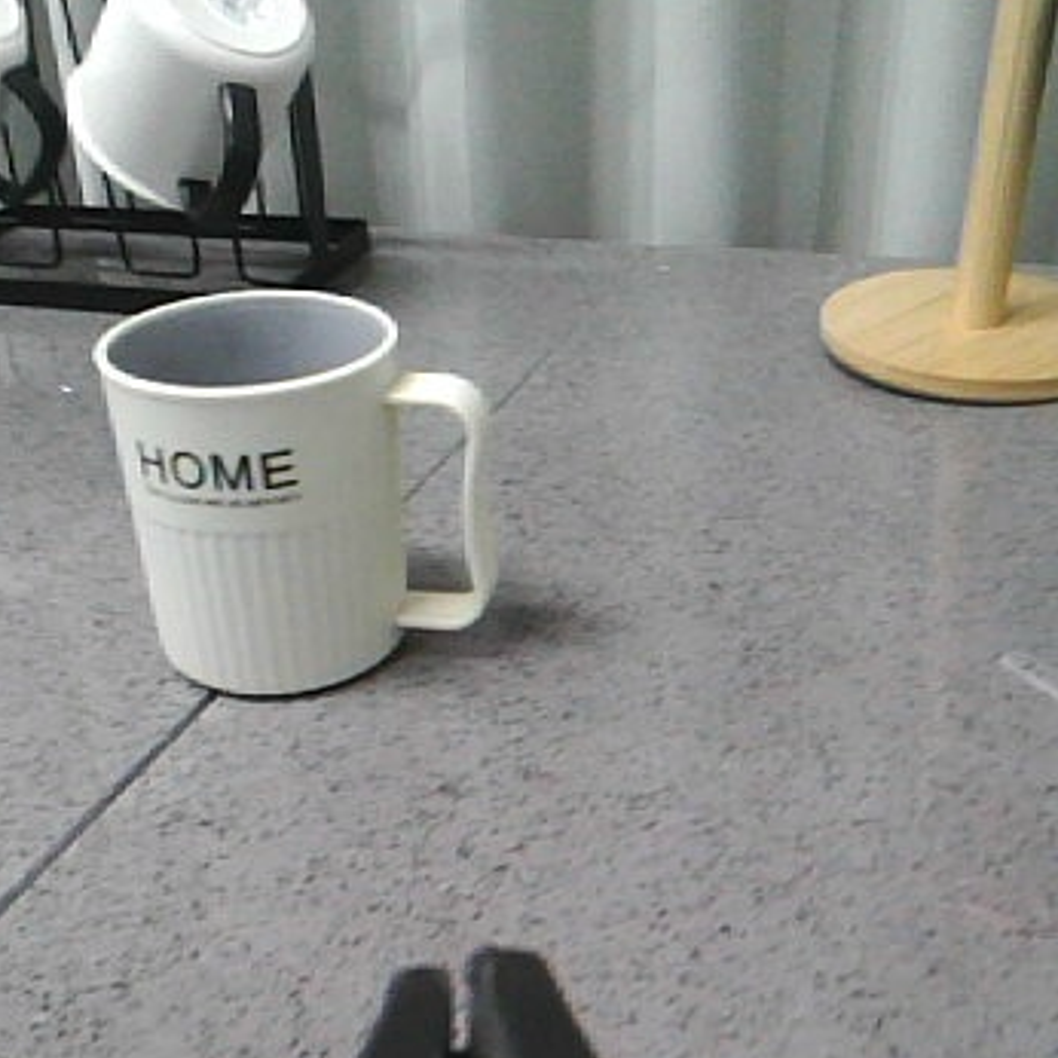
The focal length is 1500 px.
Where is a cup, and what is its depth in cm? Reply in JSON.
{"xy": [252, 402], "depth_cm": 37.9}
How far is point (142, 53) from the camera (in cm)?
63.5
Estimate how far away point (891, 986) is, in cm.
32.8
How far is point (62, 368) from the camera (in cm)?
67.5
